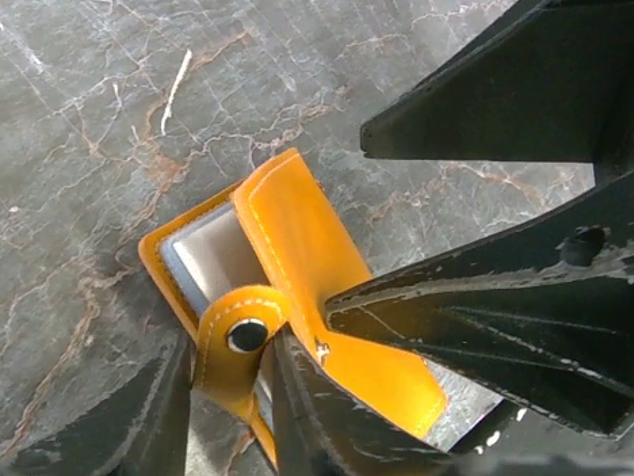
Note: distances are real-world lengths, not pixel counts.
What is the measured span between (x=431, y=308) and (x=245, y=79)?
0.352 feet

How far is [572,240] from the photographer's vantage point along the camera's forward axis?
0.125 metres

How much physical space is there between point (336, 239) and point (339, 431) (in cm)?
11.1

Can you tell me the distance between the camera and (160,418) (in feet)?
0.314

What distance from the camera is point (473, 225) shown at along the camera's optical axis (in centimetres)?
26.6

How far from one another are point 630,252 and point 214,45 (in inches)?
5.90

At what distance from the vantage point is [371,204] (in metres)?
0.233

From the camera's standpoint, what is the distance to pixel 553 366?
0.158 m

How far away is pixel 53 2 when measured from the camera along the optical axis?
0.576ft

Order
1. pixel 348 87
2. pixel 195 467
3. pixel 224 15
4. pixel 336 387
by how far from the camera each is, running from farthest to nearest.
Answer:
pixel 348 87 → pixel 224 15 → pixel 195 467 → pixel 336 387

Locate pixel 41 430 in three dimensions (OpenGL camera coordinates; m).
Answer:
(-0.072, -0.050, -0.143)

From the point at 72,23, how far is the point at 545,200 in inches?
8.99

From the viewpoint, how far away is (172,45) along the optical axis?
0.197 meters

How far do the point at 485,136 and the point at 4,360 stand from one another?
0.166 m

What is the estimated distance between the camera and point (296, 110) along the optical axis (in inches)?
8.75

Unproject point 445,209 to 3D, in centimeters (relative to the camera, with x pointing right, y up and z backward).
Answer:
(5.3, 1.2, -25.7)

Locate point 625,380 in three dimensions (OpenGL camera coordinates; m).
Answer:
(0.070, -0.033, -0.143)

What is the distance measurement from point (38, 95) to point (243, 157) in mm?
69

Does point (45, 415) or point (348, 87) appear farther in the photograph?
point (348, 87)

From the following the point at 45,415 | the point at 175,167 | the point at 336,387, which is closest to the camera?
the point at 336,387

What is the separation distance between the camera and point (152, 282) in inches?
6.75

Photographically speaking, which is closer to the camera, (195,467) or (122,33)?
(195,467)

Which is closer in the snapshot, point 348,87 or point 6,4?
point 6,4
